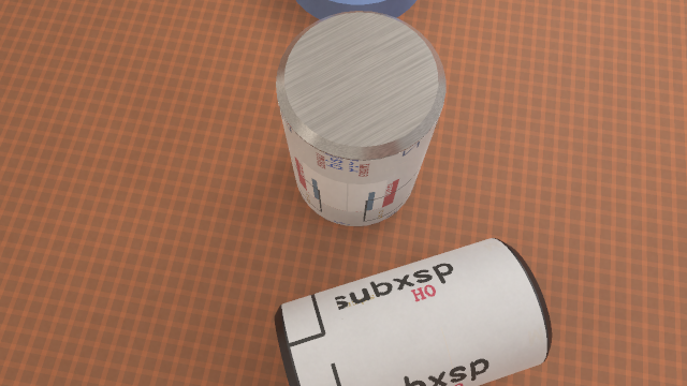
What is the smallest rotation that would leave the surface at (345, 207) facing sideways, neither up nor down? approx. 0 degrees
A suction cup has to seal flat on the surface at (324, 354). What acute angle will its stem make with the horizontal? approx. 88 degrees
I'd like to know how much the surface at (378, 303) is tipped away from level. approx. 29 degrees
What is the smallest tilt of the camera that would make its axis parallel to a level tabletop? approx. 71 degrees
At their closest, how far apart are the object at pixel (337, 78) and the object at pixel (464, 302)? approx. 1.3 inches
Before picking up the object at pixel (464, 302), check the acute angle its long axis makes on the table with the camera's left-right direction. approx. 18 degrees
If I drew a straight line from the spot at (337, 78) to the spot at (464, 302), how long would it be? approx. 4.5 inches
